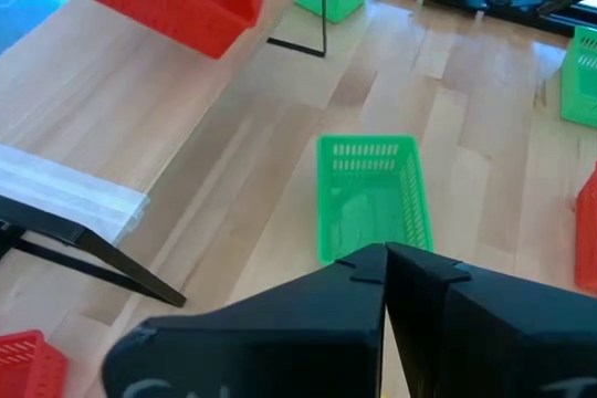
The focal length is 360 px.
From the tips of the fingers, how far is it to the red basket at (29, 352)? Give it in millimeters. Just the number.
357
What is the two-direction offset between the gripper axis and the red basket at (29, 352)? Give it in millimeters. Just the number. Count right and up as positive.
[-281, -167]
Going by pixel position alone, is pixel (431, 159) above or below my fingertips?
above
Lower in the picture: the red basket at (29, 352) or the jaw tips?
the red basket at (29, 352)
